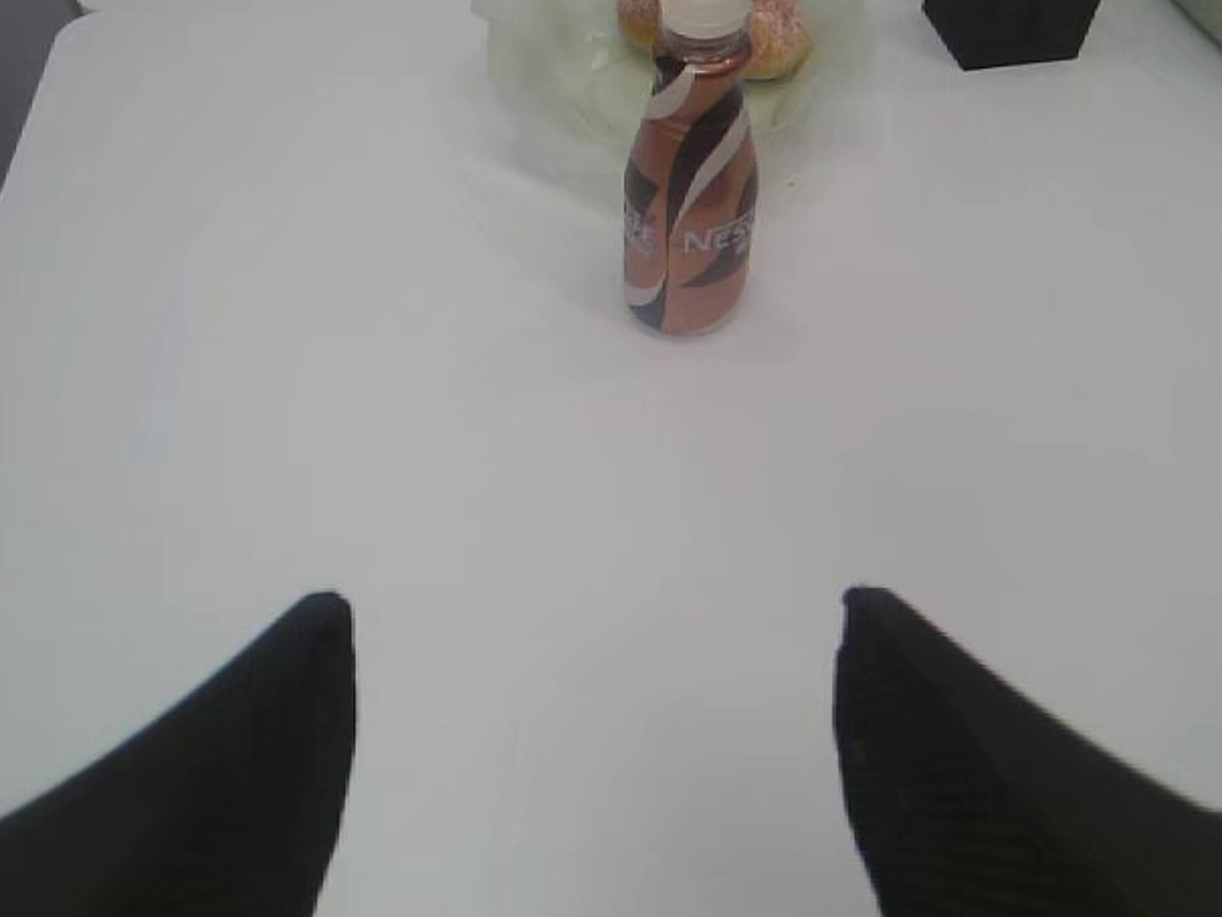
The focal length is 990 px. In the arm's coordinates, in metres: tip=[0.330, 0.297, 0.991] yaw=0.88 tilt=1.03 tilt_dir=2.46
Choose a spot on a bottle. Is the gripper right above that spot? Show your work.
Bottle: at (689, 174)
Where the gripper would land: below the image
Error right in the image ≈ 0.039 m
Error up in the image ≈ 0.265 m
Image right, in the arm's axes = (cos(yaw), sin(yaw)) = (cos(0.88), sin(0.88)) = (0.637, 0.771)
Image up, in the arm's axes = (-sin(yaw), cos(yaw)) = (-0.771, 0.637)
Move = error right * image right + error up * image up = 0.039 * (0.637, 0.771) + 0.265 * (-0.771, 0.637) = (-0.179, 0.199) m
Goal = tip + move = (0.330, 0.297) + (-0.179, 0.199) = (0.151, 0.496) m
Length of the move = sqrt((-0.179)^2 + 0.199^2) = 0.268 m
Lined up (within 0.02 m)? 0.268 >= 0.02, so no
